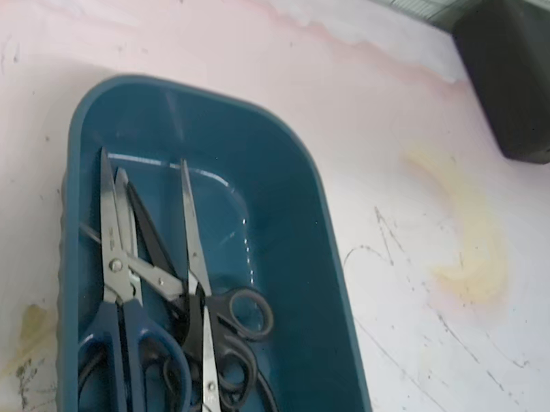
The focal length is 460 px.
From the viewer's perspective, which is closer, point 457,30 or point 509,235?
point 509,235

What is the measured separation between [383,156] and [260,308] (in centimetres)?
23.0

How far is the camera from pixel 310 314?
0.311m

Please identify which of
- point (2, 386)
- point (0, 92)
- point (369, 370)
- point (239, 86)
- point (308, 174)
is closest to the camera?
point (2, 386)

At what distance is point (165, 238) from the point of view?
1.003 ft

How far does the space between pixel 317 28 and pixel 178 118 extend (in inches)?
10.59

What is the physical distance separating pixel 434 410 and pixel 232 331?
0.599 feet

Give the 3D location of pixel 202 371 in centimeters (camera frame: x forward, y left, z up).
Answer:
(26.5, 4.2, -9.0)

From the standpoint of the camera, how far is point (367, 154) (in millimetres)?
480

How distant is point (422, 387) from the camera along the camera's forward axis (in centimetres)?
39.5

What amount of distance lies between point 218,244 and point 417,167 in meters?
0.260

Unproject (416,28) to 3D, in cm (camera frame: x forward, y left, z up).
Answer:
(65.4, -16.0, 20.4)

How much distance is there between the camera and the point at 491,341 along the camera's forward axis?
46.9cm

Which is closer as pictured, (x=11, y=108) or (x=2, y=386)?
(x=2, y=386)

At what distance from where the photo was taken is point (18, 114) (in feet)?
0.886

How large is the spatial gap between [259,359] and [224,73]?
227mm

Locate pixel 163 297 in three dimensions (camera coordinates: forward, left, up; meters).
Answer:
(0.282, 0.070, -0.054)

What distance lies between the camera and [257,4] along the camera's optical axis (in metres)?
0.479

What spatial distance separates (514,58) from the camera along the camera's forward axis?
0.640 meters

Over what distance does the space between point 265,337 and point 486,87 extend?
0.477 metres

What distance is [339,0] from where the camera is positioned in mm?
579

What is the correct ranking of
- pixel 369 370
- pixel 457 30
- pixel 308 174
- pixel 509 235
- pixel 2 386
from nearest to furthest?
pixel 2 386 → pixel 308 174 → pixel 369 370 → pixel 509 235 → pixel 457 30

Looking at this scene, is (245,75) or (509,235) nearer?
(245,75)
